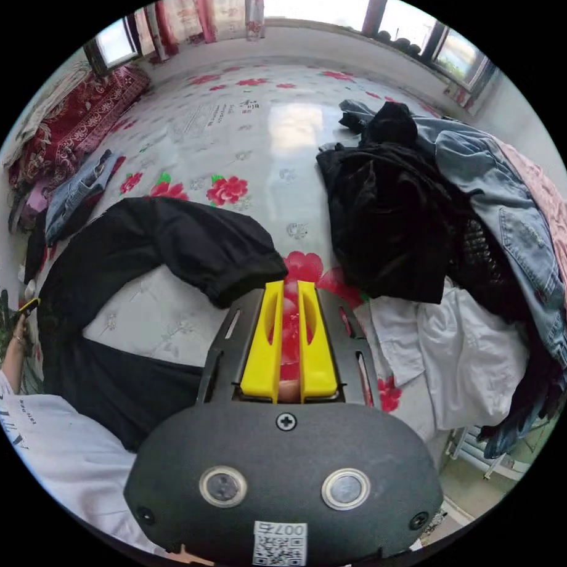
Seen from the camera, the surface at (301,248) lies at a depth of 10.5 inches.
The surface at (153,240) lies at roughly 9.7 inches from the camera.
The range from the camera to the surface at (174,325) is 9.3 inches.
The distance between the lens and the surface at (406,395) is 8.6 inches.
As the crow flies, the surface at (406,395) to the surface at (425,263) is 8.8 inches.
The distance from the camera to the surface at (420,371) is 8.8 inches.
